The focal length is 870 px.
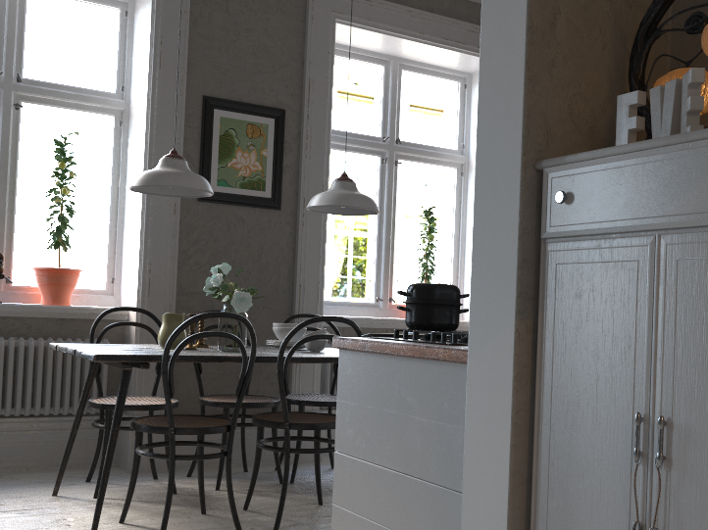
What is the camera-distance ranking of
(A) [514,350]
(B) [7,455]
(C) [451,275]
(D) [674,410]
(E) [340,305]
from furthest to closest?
(C) [451,275], (E) [340,305], (B) [7,455], (A) [514,350], (D) [674,410]

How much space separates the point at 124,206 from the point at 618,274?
403cm

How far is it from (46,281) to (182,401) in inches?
39.3

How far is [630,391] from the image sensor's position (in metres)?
1.67

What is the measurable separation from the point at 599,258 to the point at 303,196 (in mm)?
3735

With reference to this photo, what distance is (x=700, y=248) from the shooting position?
60.8 inches

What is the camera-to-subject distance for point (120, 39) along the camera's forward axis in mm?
5299

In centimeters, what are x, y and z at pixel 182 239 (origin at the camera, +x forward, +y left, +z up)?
(504, 98, 14)

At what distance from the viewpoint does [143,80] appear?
16.6ft

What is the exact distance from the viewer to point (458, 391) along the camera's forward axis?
2.17m

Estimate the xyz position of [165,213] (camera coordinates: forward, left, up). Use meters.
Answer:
(4.97, 1.06, 0.29)

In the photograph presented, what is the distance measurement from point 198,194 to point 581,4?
8.35 ft

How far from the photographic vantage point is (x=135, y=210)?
5.03 m

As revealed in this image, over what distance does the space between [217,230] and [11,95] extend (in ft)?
4.41

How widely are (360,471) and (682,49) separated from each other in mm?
1464

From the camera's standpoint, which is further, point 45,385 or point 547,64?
point 45,385

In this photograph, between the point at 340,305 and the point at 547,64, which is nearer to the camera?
the point at 547,64

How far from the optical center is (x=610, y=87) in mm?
2064

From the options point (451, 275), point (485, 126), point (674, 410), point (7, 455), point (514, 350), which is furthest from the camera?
point (451, 275)

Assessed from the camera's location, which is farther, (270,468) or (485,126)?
(270,468)

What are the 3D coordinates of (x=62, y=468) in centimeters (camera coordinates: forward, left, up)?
(417, 138, -97)

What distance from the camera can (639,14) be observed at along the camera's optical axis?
2.12 m

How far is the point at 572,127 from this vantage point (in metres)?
2.00
